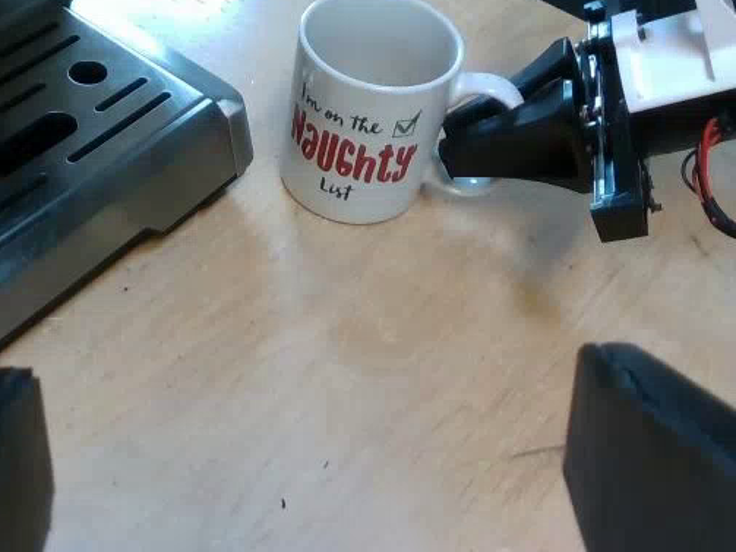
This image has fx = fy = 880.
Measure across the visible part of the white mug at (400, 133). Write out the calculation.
Real span ≈ 11.2 cm
Edge pixels: (389, 218), (419, 0)
Apparent span = √((419 - 389)² + (218 - 0)²) = 220 px
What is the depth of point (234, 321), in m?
0.422
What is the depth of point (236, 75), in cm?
54.7
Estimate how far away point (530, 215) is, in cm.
49.3
